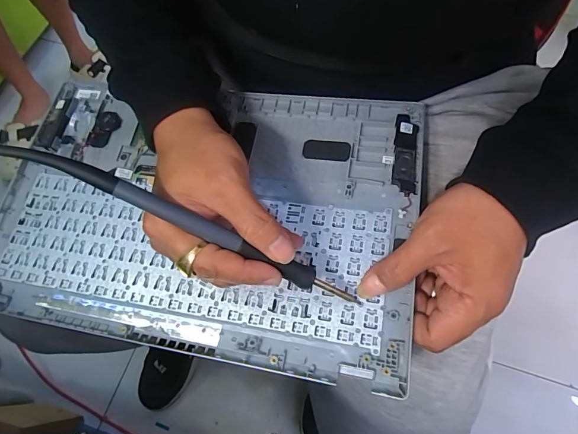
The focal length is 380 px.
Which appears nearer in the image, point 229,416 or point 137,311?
point 137,311

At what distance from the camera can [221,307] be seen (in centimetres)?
28.4

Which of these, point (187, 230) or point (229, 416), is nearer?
point (187, 230)

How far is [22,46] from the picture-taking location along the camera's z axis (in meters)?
1.166

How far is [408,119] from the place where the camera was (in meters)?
0.324

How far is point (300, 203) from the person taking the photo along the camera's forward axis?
0.309 meters

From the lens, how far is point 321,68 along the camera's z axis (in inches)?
13.89

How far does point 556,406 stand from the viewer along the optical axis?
0.936 meters

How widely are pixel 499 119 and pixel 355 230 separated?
0.569 feet

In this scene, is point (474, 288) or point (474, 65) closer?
point (474, 288)

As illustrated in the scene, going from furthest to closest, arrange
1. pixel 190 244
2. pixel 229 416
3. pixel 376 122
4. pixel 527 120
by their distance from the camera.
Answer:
pixel 229 416
pixel 376 122
pixel 527 120
pixel 190 244

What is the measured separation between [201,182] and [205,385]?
2.403 ft

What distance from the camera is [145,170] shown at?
1.110 ft

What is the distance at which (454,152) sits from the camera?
34.1 centimetres

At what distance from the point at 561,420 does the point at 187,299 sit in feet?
3.433

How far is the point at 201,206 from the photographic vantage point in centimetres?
23.4

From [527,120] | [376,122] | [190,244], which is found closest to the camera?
[190,244]

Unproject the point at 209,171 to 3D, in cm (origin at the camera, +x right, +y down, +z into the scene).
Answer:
(-5.0, -2.8, 23.1)

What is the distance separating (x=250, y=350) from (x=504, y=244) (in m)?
0.180

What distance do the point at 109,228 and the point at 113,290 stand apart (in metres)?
0.055

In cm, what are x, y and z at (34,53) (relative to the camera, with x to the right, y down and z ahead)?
(-84.9, -54.5, 122.3)

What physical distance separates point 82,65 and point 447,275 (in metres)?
1.304

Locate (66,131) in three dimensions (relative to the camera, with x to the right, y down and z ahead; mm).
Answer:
(-220, -84, 364)
